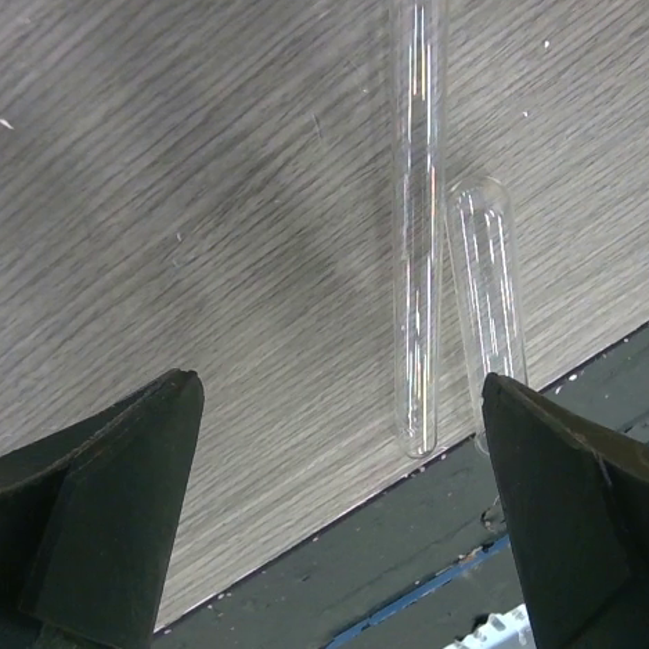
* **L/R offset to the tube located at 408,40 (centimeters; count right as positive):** 1.9
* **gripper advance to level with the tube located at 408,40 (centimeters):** 6.7
